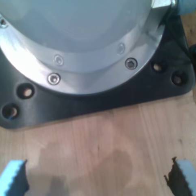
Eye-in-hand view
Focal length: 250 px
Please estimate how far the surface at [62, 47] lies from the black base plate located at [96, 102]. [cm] 7.0 centimeters
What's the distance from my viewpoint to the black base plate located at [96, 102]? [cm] 16.6 centimeters
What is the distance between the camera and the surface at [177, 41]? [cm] 18.0 centimeters
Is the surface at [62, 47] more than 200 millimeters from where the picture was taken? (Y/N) N
